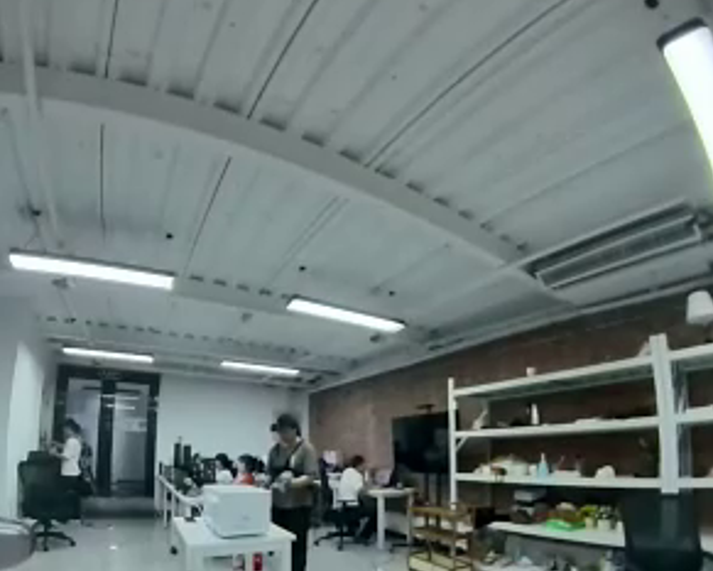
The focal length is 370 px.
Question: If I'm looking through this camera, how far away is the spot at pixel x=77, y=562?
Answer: 2.38 meters

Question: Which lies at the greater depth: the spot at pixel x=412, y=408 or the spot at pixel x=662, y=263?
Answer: The spot at pixel x=412, y=408

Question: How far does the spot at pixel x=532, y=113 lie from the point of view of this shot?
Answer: 1.81 meters

